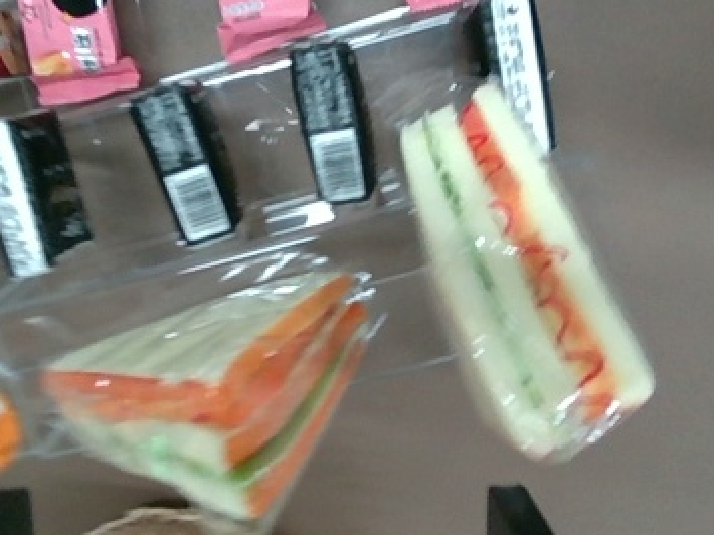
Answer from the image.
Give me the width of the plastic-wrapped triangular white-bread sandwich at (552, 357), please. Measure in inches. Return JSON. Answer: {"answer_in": 2.3}
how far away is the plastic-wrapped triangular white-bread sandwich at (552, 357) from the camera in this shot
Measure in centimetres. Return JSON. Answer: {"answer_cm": 26.3}
